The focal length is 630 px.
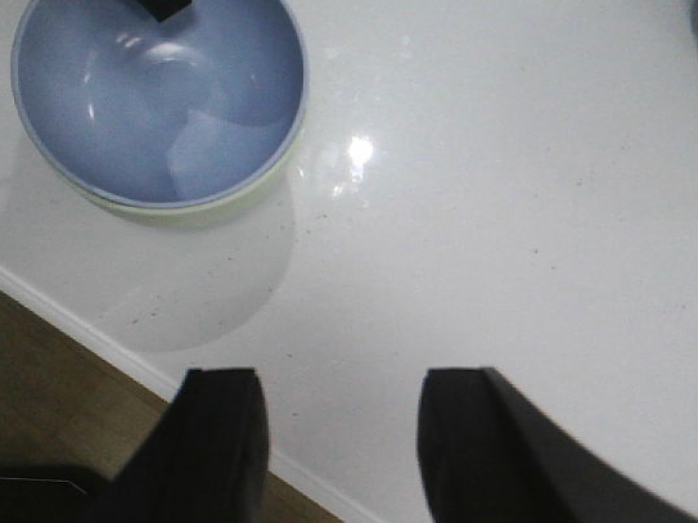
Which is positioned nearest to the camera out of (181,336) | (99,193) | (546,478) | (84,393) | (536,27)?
(546,478)

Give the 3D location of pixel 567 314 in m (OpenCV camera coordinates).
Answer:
(0.115, 0.028, 0.339)

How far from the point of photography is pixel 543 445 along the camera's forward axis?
3.38 inches

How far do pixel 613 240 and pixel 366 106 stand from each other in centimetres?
16.1

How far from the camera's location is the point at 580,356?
0.331 m

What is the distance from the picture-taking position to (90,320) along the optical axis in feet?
1.041

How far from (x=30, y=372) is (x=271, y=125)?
2.905 ft

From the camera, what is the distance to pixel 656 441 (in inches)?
12.48

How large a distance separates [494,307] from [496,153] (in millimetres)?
97

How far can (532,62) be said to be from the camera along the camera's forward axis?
15.99 inches

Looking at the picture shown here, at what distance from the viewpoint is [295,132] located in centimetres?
30.2

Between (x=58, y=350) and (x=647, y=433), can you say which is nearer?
(x=647, y=433)

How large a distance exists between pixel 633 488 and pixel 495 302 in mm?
264

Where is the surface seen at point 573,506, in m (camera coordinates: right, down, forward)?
(0.025, 0.028, 0.074)

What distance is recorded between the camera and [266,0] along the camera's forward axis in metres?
0.313

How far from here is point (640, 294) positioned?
347 millimetres

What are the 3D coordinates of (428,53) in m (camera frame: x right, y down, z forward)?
(0.051, -0.132, 0.403)

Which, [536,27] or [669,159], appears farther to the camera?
[536,27]

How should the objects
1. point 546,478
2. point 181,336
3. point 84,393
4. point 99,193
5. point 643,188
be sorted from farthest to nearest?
1. point 84,393
2. point 643,188
3. point 181,336
4. point 99,193
5. point 546,478

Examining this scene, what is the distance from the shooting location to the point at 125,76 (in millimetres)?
345

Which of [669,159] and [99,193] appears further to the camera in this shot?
[669,159]

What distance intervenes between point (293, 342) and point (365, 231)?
0.242ft

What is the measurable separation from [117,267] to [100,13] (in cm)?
13.2
